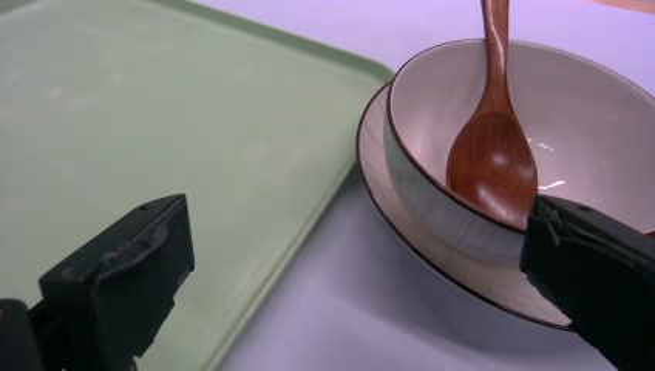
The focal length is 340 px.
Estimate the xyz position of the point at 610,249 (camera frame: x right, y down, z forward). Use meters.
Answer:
(0.055, 0.013, 0.065)

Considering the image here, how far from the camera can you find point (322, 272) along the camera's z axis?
174 millimetres

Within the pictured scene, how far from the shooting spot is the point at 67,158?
0.687 ft

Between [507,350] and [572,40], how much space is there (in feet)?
0.985

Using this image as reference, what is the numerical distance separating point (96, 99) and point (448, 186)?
250mm

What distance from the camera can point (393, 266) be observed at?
0.579ft

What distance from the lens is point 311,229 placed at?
180 millimetres

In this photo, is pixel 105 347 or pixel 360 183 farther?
pixel 360 183

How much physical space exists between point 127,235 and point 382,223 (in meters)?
0.145

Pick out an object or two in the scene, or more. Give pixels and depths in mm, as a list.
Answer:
- wooden spoon (495,147): 154 mm
- plate (433,263): 139 mm

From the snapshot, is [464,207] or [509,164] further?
[509,164]

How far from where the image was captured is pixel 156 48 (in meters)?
0.285

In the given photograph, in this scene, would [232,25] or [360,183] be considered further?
[232,25]

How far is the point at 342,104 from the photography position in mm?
245

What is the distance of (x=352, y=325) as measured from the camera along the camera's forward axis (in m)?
0.159

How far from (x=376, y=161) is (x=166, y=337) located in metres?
0.128

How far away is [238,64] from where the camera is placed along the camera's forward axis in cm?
27.3

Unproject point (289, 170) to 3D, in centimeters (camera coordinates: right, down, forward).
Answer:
(-2.3, -0.9, 20.7)
